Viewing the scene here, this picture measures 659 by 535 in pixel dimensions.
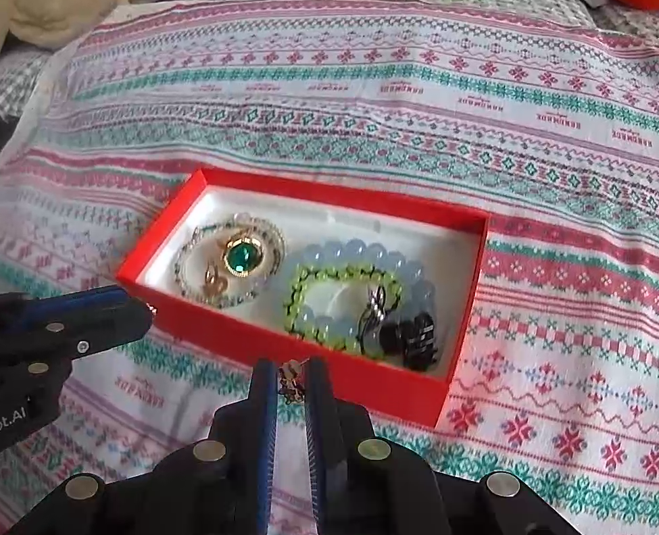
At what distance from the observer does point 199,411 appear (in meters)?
0.202

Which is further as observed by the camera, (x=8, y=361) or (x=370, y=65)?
(x=370, y=65)

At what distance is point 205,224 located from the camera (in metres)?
0.242

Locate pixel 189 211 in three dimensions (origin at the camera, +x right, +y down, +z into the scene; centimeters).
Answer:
(-8.5, -3.4, 24.4)

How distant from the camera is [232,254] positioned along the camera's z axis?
0.707 ft

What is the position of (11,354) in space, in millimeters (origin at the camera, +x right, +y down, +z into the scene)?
(-100, 28, 102)

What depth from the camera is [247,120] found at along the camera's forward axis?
33.4cm

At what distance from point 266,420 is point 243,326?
0.090m

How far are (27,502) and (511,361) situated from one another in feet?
0.915

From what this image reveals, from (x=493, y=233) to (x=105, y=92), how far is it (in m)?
0.509

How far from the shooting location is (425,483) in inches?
2.66

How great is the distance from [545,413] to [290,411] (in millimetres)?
128

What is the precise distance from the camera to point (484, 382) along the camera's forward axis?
19.5cm

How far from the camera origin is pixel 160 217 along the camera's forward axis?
22.4 centimetres

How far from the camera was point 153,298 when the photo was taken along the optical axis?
201 millimetres

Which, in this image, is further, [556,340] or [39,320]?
[556,340]

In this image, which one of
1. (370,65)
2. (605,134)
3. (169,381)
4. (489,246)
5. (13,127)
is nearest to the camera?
(169,381)

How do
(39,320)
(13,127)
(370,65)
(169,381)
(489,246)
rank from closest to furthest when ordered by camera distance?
(39,320)
(169,381)
(489,246)
(370,65)
(13,127)

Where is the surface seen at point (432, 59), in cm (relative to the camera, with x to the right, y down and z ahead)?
(9.9, -19.1, 34.4)

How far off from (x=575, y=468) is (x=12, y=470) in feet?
1.015

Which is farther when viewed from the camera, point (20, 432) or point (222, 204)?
point (222, 204)

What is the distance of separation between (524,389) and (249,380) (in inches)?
5.62

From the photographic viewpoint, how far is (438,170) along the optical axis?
26.8 centimetres
